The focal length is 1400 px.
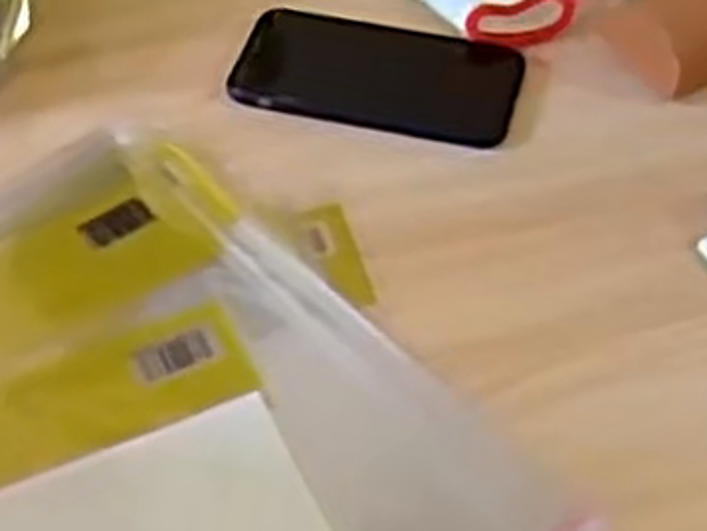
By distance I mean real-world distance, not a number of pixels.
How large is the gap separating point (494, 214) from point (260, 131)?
130 mm

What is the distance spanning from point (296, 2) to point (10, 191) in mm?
206

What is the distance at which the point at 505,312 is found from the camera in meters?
0.64

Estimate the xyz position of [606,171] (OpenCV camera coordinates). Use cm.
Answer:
(12.5, -4.6, 69.3)

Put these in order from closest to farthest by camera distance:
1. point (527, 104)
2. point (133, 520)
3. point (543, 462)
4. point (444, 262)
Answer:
point (133, 520), point (543, 462), point (444, 262), point (527, 104)

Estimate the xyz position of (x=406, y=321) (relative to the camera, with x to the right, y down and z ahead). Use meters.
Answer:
(0.024, 0.026, 0.641)

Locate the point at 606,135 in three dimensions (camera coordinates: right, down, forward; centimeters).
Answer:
(12.7, -6.5, 70.6)

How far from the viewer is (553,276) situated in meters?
0.66

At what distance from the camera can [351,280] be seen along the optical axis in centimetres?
65.2

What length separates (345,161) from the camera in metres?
0.70

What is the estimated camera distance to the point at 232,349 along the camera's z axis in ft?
2.05

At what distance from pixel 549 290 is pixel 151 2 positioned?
0.29m

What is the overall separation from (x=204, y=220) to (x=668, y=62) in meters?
0.25

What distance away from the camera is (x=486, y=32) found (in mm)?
762

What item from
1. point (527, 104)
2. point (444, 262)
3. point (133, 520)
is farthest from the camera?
point (527, 104)

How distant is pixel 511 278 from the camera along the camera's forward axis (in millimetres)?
654

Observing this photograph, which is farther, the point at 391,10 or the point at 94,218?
the point at 391,10

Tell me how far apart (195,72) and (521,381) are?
0.25 metres

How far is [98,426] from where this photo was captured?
1.994 feet

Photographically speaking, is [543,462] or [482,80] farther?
[482,80]

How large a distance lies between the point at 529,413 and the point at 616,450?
4.0cm

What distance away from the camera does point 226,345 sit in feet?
2.06

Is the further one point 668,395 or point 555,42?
point 555,42
